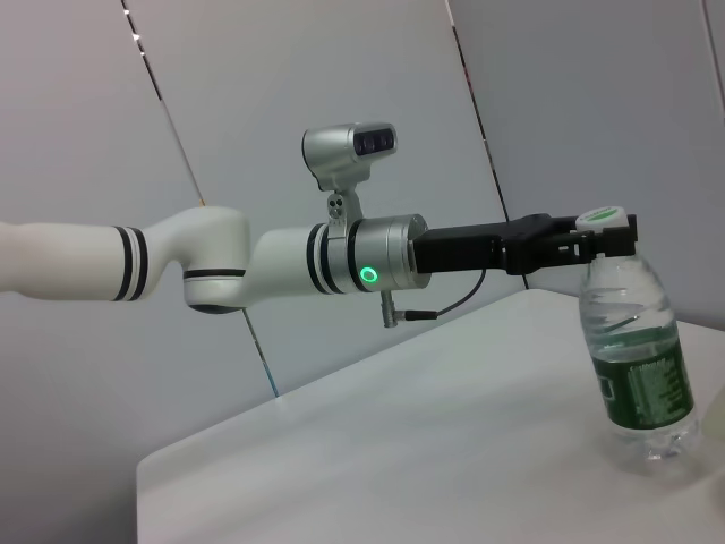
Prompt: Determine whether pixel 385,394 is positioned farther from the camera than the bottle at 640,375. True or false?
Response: True

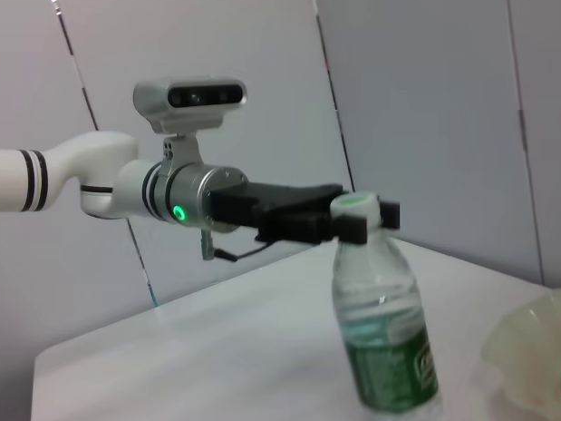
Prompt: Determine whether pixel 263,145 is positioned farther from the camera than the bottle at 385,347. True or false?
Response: True

